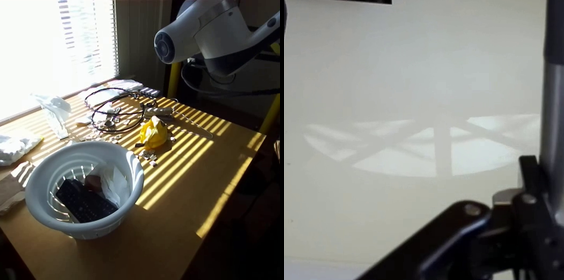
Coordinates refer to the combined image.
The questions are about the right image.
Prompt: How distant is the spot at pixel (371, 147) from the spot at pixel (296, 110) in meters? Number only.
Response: 0.46

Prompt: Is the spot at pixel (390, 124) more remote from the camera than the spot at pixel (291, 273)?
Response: no

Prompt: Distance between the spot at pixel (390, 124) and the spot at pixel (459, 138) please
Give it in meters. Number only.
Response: 0.39

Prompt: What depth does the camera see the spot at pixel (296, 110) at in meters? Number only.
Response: 2.33

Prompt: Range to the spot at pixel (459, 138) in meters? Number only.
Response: 2.13

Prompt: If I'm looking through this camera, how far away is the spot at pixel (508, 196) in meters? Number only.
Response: 0.14

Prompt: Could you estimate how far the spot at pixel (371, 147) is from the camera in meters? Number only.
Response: 2.30

